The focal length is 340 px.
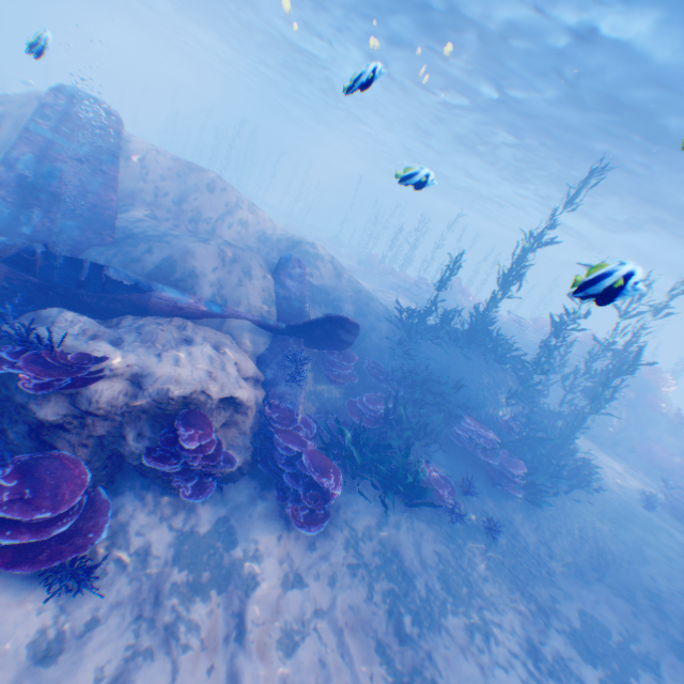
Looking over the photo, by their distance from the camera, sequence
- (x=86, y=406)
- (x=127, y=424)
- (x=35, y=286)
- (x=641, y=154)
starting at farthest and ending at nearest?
(x=641, y=154), (x=35, y=286), (x=127, y=424), (x=86, y=406)

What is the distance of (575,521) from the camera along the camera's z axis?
30.2 ft

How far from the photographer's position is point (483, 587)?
23.2 ft

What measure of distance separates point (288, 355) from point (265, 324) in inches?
38.4

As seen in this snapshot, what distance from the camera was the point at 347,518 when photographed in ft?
24.1

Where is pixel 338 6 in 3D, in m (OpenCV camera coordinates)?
(-0.19, -16.81, 17.16)

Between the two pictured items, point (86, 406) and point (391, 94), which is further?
point (391, 94)

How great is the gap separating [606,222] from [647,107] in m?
18.1

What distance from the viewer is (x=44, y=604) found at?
4.42 metres

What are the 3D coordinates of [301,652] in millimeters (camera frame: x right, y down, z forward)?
(-626, 4851, 5344)

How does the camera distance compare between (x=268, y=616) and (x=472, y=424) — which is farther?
(x=472, y=424)

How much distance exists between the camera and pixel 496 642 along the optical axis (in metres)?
6.28

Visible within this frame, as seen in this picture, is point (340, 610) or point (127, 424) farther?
point (340, 610)

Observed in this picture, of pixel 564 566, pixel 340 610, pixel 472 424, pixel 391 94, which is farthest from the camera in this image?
pixel 391 94

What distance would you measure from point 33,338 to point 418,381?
9.04 meters

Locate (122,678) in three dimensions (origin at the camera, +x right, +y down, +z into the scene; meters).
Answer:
(-2.68, 4.10, 4.18)

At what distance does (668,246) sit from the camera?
87.1 feet

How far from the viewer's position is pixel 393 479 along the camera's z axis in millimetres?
7922

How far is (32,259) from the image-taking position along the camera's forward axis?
250 inches

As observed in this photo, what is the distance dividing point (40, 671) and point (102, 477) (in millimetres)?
2341

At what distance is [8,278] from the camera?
6.44 metres

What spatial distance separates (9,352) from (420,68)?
2278 cm

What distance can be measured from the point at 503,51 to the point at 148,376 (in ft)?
60.1
